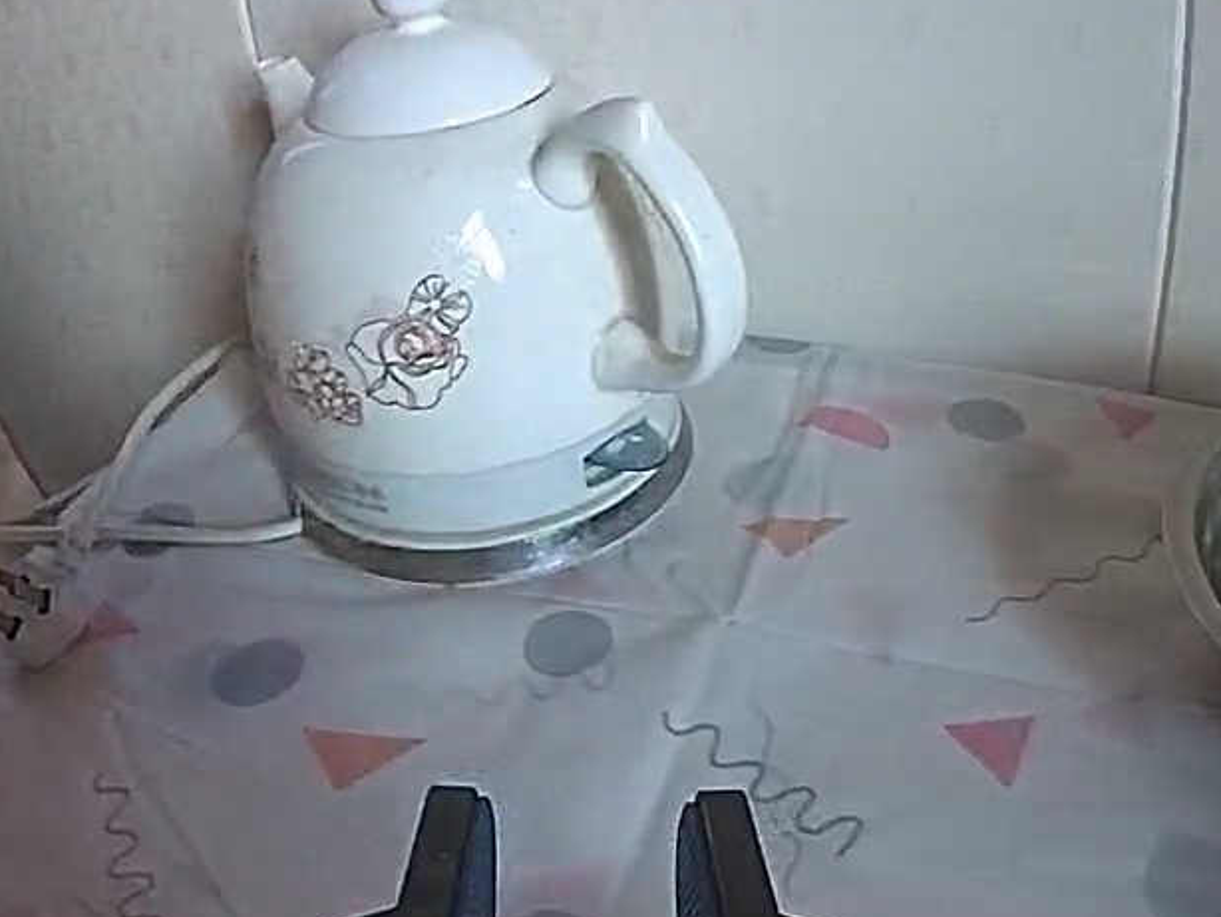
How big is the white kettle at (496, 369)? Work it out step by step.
Actual span ~ 18.3 cm
Endpoints: (496, 30), (496, 575)
Span in the image = 575 - 30 = 545 px
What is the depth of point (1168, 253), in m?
0.443
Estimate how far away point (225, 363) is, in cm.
56.0
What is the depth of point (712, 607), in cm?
39.3
